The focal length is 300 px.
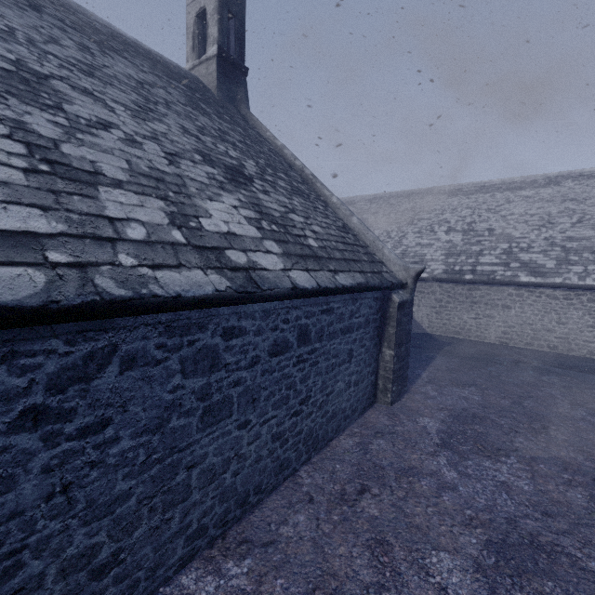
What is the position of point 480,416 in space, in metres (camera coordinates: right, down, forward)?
(4.06, 2.66, 6.61)

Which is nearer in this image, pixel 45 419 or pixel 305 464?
pixel 45 419

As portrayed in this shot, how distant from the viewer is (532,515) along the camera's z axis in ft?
13.0

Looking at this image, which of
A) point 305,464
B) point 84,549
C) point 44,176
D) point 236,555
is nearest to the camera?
point 84,549

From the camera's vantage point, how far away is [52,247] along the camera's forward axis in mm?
2156

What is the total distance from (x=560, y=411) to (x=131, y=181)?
9.74 meters

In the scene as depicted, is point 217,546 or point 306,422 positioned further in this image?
point 306,422

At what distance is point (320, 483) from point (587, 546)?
127 inches

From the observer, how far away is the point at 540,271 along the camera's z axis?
12.9m

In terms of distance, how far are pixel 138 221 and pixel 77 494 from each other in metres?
2.34

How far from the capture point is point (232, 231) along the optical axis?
155 inches

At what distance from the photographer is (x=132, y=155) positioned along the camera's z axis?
3721mm

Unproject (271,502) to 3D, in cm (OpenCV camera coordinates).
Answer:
(-34, 275, 400)

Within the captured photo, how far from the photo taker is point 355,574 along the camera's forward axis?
10.2 ft

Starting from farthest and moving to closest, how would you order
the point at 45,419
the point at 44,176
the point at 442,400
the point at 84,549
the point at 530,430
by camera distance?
the point at 442,400 → the point at 530,430 → the point at 44,176 → the point at 84,549 → the point at 45,419

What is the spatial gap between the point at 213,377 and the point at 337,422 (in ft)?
10.7

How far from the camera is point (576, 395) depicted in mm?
8023

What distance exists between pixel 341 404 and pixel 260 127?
28.3 ft

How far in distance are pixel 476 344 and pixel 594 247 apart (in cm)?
635

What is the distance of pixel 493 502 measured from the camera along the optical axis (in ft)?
13.6

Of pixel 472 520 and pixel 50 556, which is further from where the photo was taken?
pixel 472 520

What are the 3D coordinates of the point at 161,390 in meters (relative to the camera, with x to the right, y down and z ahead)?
(-1.24, 0.84, 2.71)

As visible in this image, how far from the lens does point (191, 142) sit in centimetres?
522
